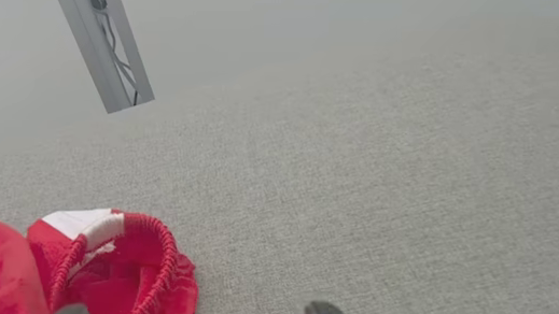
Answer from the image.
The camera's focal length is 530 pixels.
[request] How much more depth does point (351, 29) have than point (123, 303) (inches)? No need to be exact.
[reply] 21
